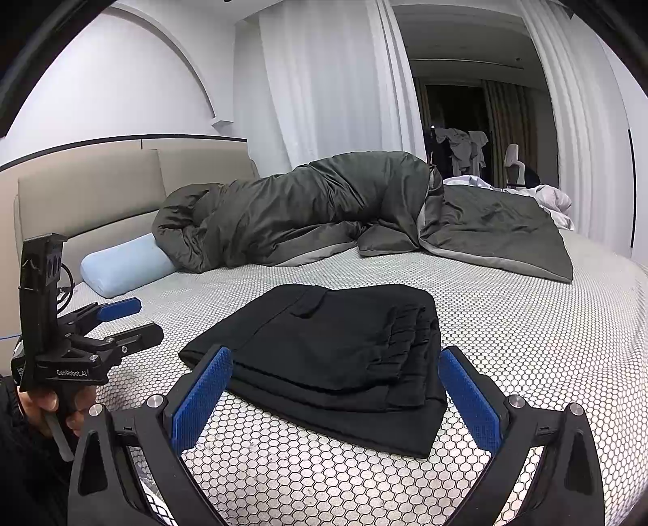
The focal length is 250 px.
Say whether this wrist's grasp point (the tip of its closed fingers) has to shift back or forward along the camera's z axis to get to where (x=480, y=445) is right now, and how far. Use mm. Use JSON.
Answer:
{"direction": "back", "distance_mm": 67}

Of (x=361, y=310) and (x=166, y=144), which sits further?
(x=166, y=144)

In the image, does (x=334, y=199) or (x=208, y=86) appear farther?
(x=208, y=86)

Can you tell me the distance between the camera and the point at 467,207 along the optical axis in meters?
0.94

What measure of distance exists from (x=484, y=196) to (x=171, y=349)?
130.4 centimetres

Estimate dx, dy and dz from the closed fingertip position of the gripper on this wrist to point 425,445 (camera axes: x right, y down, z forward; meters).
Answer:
(0.085, 0.115, 0.052)

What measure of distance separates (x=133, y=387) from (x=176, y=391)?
370mm

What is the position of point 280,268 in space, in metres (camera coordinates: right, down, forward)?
(-0.168, -0.040, 0.796)

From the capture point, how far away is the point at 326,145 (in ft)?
7.41

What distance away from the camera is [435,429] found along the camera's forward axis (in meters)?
0.20

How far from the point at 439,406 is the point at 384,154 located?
1.00 meters

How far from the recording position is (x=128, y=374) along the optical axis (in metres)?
0.31

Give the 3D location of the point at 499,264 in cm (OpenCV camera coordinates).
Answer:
(48.0, -5.0, 59.8)

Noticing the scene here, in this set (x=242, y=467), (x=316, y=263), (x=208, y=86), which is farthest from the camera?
(x=208, y=86)

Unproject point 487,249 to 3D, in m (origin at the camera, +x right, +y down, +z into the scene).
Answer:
(0.479, -0.097, 0.657)

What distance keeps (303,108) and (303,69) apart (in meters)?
0.51

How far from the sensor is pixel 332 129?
2196 mm

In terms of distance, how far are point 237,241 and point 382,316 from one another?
655 mm

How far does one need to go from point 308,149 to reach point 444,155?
280.8cm

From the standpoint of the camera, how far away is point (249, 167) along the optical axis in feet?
6.52

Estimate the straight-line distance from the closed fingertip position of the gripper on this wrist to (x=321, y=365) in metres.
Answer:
0.17

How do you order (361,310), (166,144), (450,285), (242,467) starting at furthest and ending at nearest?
(166,144)
(450,285)
(361,310)
(242,467)

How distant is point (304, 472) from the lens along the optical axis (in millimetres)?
184

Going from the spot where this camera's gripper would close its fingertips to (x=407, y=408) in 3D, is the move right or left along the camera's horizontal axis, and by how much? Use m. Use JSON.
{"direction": "right", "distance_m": 0.074}

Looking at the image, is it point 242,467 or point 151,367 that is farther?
point 151,367

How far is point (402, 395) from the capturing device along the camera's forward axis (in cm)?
23.0

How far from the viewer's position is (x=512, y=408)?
6.0 centimetres
